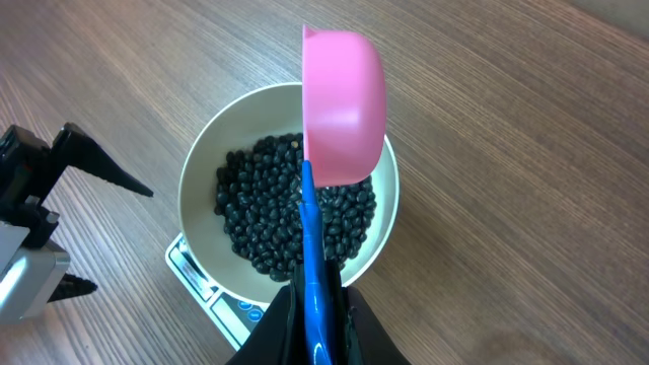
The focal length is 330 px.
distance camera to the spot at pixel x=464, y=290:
28.9cm
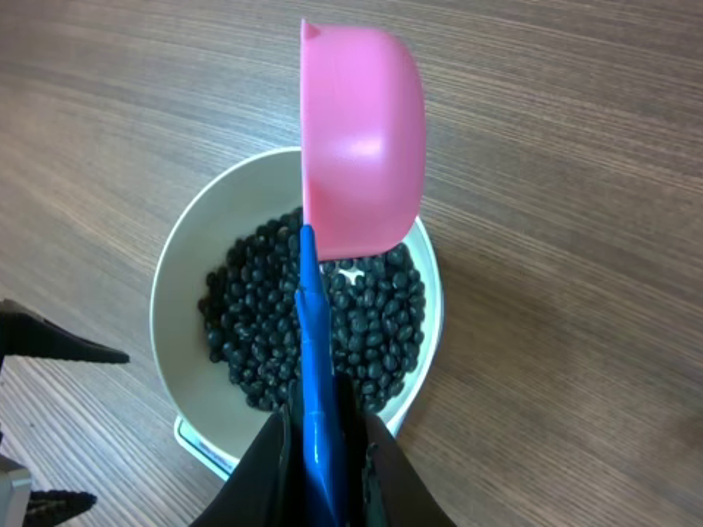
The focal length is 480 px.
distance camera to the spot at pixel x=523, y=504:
27.9cm
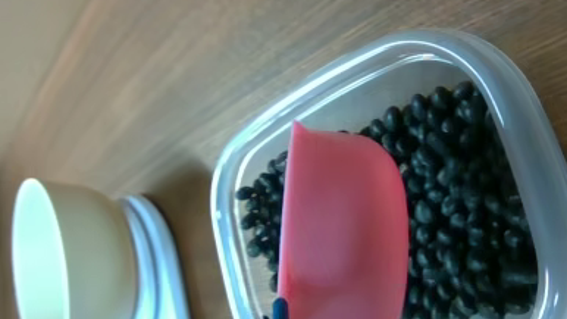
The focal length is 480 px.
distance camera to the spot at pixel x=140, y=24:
46.7cm
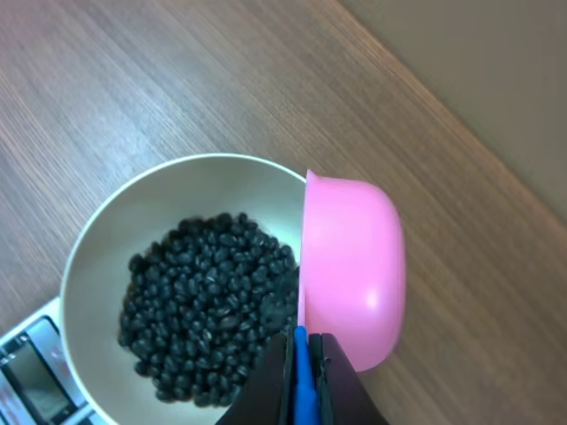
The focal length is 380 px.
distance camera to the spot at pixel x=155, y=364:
24.0cm
